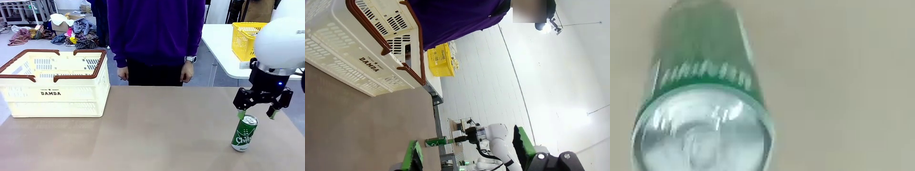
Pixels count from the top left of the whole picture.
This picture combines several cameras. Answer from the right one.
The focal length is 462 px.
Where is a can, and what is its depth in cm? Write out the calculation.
Pixel: (697, 106)
Edges: (649, 88), (768, 118)
Apparent size = sqrt((768 - 649)^2 + (118 - 88)^2) = 123 px
Physical size ≈ 4.4 cm
Distance from the camera = focal length * physical size / apparent size = 462 * 4.4 / 123 = 16.5 cm
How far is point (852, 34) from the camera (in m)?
0.287
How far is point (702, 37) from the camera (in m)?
0.201
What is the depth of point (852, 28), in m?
0.285
